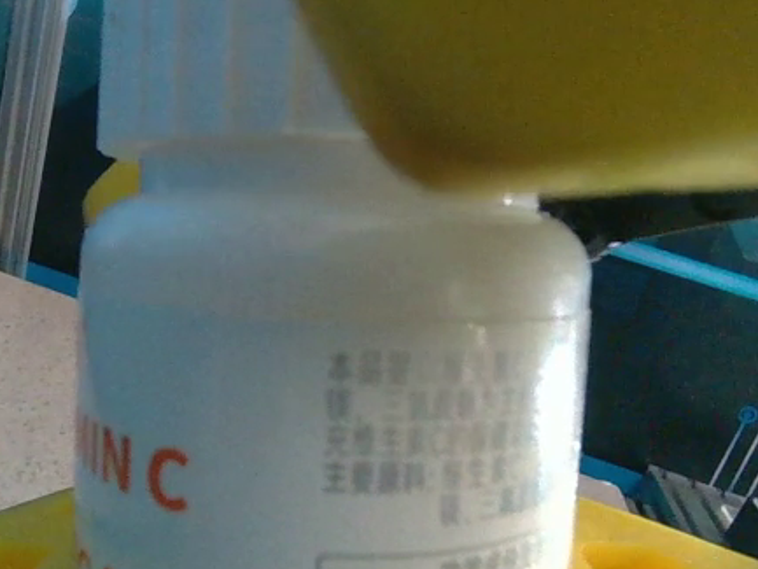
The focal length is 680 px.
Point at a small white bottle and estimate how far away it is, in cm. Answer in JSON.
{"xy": [335, 421], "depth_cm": 4.7}
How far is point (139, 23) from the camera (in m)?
0.056
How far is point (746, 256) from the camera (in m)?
0.625
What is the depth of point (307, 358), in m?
0.046
